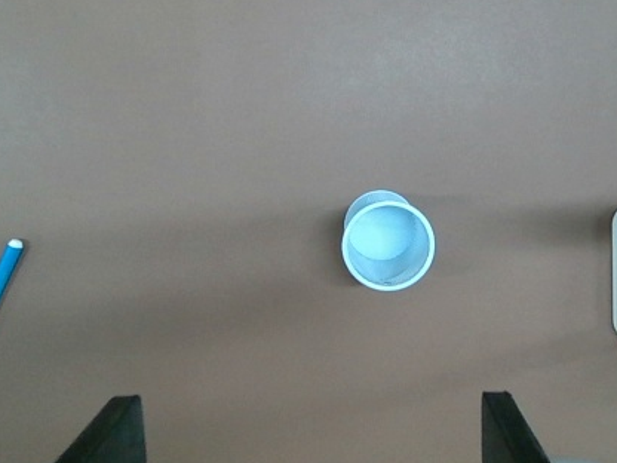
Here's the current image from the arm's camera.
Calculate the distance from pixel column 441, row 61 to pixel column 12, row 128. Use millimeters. About 478 millimeters.
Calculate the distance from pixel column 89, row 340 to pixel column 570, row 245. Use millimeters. About 565 millimeters.
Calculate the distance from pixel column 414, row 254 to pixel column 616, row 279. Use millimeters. About 248 millimeters.
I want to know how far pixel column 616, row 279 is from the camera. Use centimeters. About 63.6 centimeters.
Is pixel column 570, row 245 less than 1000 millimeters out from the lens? yep
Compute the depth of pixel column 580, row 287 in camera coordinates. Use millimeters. The camera is 647 millimeters from pixel column 580, row 287.
